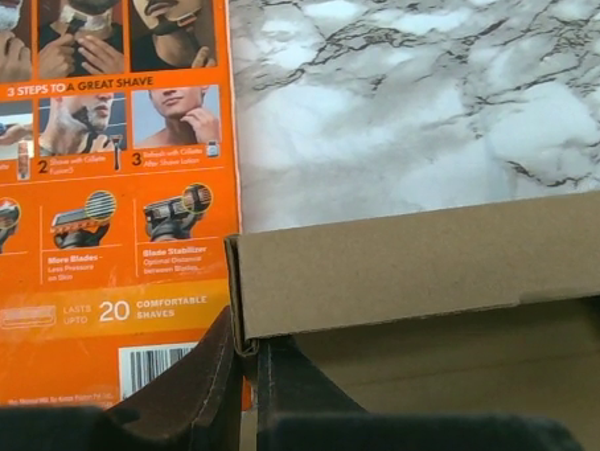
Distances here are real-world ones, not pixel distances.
The spot at pixel (x=98, y=277) and the spot at pixel (x=66, y=187) sit about 32 millimeters from each other.
The estimated depth of the spot at pixel (x=489, y=118) from the camera is 206 millimeters.
Looking through the camera, the spot at pixel (x=98, y=277) is about 163 millimeters away.
